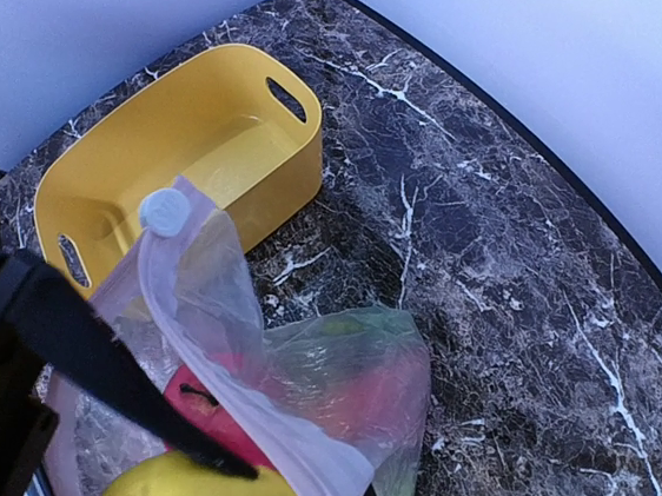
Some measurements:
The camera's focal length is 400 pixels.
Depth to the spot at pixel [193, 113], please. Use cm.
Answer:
47.4 cm
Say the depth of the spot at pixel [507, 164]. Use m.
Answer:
0.456 m
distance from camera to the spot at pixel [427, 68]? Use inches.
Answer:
20.8 in
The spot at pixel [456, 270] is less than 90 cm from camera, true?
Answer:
yes
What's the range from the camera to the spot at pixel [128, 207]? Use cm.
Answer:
47.9 cm
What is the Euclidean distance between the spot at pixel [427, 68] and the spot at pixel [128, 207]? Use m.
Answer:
0.450 m
